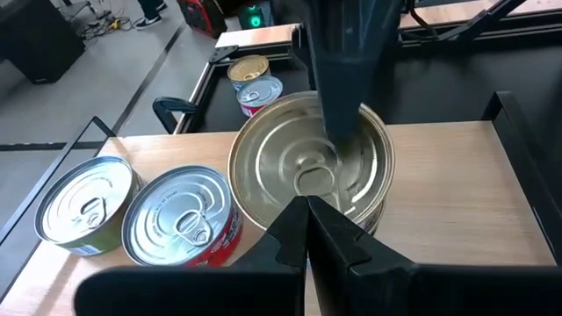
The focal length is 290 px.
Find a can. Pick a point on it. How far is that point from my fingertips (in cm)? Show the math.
Where the fingertips would meet: at (309, 210), depth ≈ 11.0 cm
Can: at (182, 222), depth ≈ 20.9 cm
Ahead = object depth − fingertip depth = 20.9 − 11.0 = 9.9 cm
Right of the fingertips ≈ -8.4 cm
Down from the fingertips ≈ 2.7 cm
Total distance = √(ahead² + right² + down²) = √(9.9² + (-8.4)² + 2.7²) = 13.3 cm
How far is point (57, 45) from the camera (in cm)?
285.5
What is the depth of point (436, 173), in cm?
22.6
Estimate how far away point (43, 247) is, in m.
0.256
